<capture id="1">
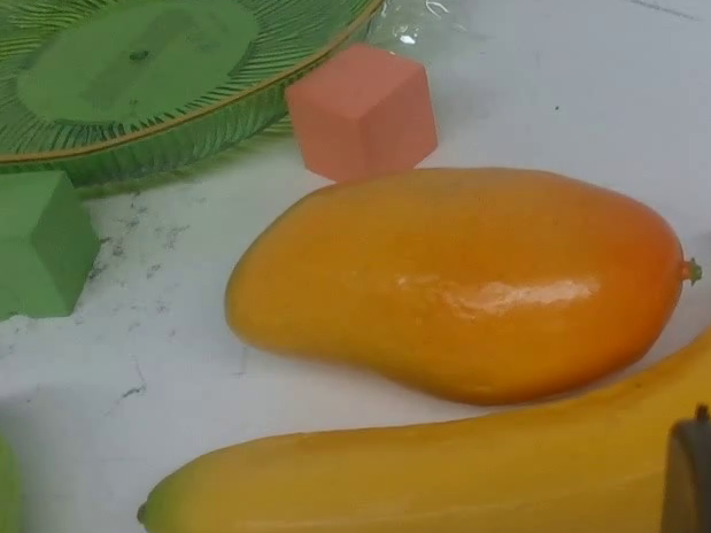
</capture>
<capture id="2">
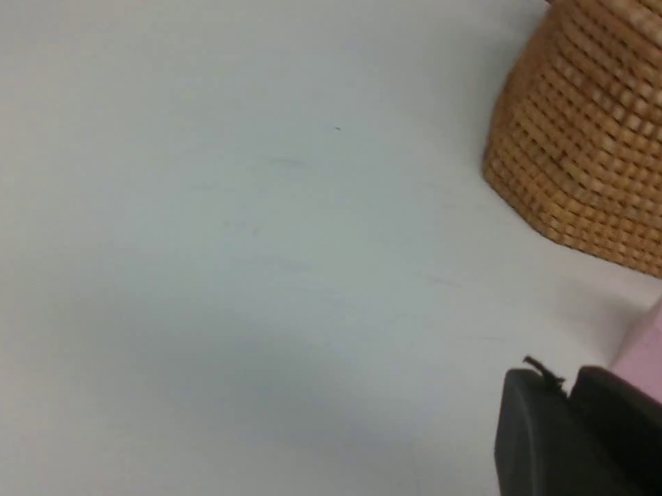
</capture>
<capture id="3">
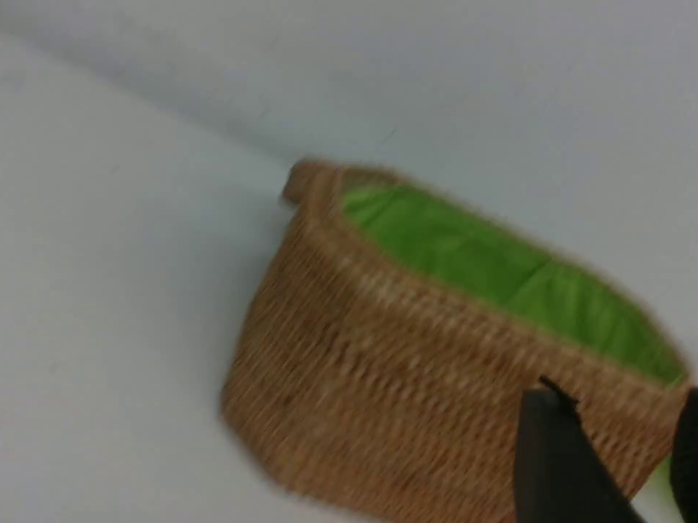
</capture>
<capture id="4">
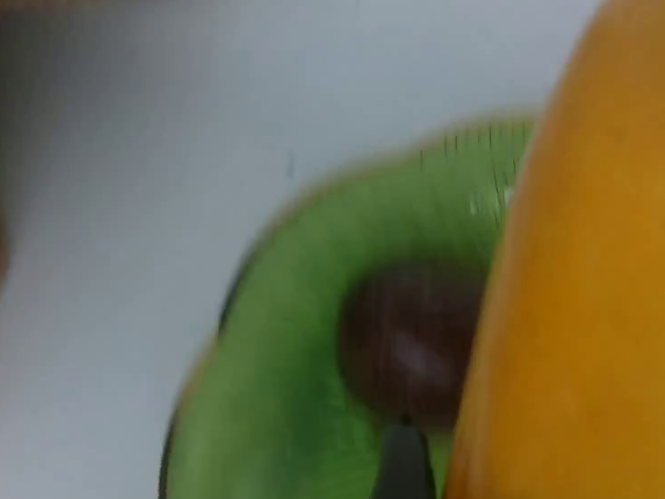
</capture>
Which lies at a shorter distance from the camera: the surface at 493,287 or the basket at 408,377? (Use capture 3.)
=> The basket at 408,377.
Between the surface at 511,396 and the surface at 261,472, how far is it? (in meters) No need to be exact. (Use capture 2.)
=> Approx. 0.12 metres.
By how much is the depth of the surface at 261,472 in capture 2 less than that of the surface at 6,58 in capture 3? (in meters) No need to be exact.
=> 0.45 metres.
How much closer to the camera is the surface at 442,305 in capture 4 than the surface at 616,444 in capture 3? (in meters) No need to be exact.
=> 0.09 metres.
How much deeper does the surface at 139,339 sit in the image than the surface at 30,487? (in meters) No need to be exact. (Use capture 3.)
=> Approx. 0.11 metres.
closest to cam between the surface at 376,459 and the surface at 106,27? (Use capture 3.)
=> The surface at 376,459.
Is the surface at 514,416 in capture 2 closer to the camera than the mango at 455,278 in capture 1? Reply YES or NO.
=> YES.
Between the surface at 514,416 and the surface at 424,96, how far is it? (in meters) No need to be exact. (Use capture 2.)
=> Approx. 0.33 metres.
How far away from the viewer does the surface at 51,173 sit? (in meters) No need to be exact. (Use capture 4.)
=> Approx. 0.36 metres.
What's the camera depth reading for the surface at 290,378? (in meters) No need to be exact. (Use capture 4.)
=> Approx. 0.29 metres.
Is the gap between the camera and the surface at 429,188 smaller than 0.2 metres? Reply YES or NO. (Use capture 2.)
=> NO.
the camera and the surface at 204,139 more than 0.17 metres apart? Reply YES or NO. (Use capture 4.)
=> YES.
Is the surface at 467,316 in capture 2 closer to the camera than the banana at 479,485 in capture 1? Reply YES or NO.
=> NO.
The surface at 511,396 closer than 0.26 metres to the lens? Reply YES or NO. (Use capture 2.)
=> YES.
